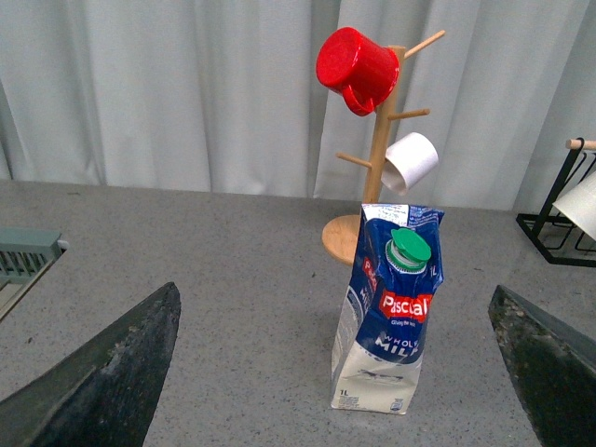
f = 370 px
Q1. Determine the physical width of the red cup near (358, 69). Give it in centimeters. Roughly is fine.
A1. Probably around 9 centimeters.

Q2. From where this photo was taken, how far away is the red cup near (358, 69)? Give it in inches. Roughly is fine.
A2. 15 inches from the camera.

